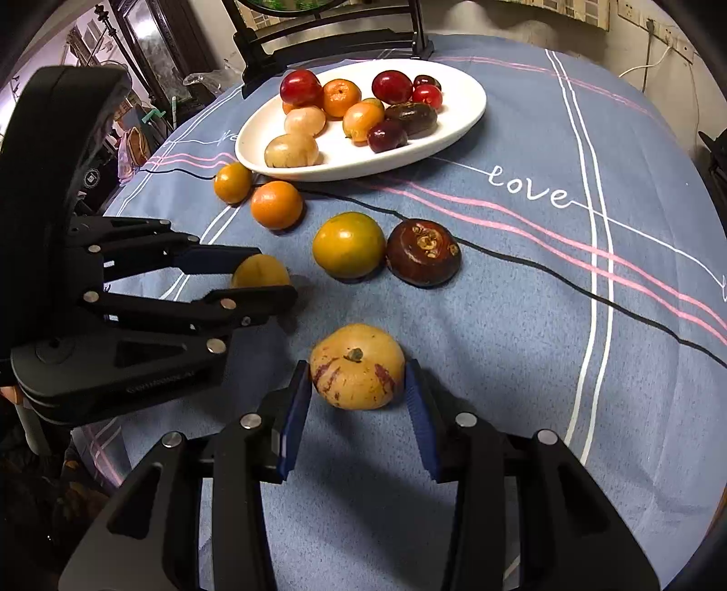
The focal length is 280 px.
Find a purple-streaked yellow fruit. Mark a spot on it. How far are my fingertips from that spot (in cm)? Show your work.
Where the fingertips would meet: pixel (362, 373), depth ≈ 12.9 cm
Purple-streaked yellow fruit: pixel (357, 366), depth ≈ 10.8 cm
Forward = object depth − fingertip depth = 10.8 − 12.9 = -2.1 cm
Right of the fingertips ≈ -0.2 cm
Down from the fingertips ≈ -0.9 cm
Distance = √(forward² + right² + down²) = √((-2.1)² + (-0.2)² + (-0.9)²) = 2.3 cm
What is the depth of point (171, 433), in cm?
6.2
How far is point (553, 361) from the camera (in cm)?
11.8
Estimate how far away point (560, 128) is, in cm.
18.1
